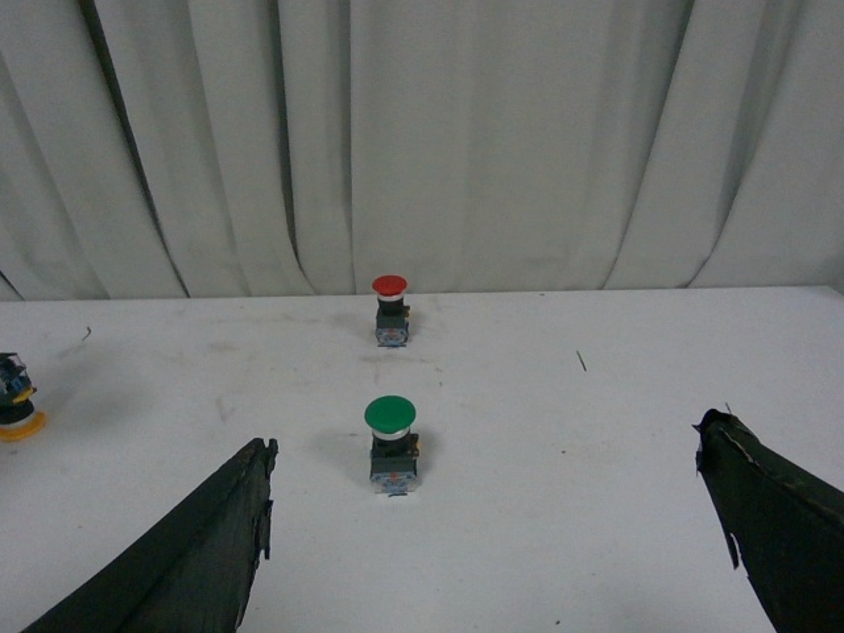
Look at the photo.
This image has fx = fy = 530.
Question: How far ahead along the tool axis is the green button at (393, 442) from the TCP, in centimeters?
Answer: Approx. 21.9 centimeters.

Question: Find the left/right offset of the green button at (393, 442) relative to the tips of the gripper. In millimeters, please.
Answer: It comes to 31 millimeters to the left.

